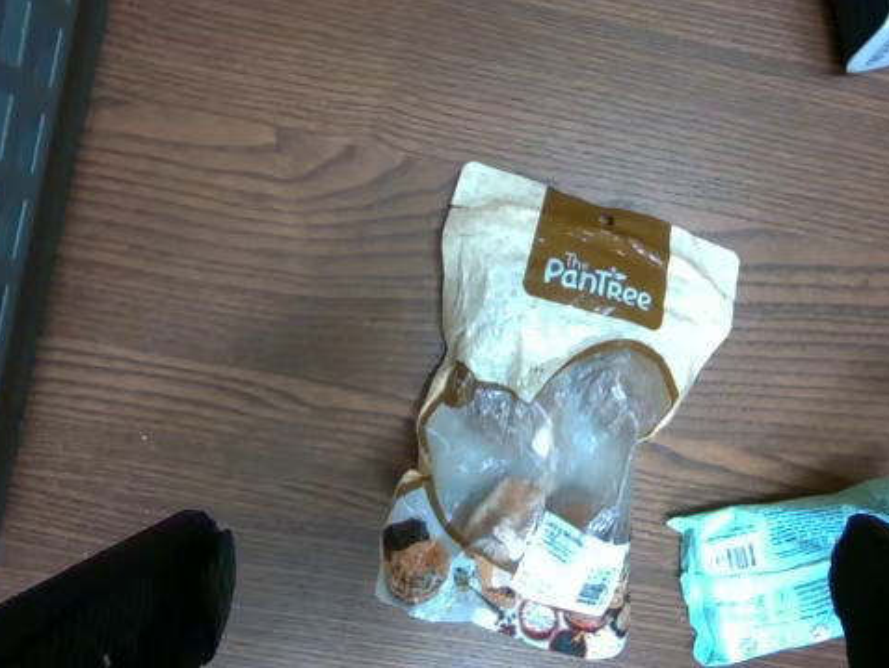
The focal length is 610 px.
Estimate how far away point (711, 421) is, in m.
0.327
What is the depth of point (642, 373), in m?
0.287
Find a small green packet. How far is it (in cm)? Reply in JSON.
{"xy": [757, 547], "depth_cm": 30.4}
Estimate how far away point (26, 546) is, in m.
0.297
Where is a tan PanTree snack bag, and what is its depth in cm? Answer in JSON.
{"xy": [588, 302], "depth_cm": 28.5}
